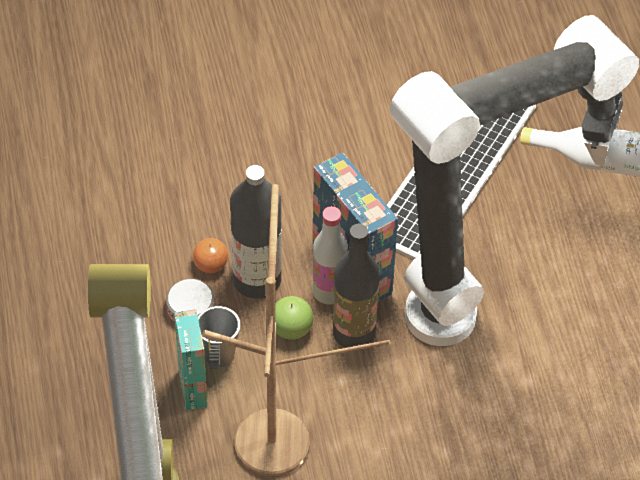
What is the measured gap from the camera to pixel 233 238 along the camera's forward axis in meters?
3.553

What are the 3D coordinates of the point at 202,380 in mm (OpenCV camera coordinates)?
(-198, 237, 3454)

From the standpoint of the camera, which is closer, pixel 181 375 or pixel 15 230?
pixel 181 375

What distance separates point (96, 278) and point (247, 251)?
0.832 m

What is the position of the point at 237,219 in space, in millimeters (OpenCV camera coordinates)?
(-141, -35, 3489)

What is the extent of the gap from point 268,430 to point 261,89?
794 mm

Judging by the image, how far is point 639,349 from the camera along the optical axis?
3609 millimetres

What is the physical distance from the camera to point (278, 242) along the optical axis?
3.562 m

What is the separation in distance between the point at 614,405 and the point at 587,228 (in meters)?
0.380

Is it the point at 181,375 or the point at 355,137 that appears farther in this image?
the point at 355,137

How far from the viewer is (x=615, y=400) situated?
3.546 m

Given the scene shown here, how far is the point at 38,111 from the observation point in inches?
153.81

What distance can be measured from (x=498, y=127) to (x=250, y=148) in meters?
0.471

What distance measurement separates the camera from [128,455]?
272.2 centimetres

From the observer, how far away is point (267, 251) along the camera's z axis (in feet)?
11.653

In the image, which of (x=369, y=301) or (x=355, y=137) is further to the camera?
(x=355, y=137)

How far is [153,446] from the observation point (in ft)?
8.963
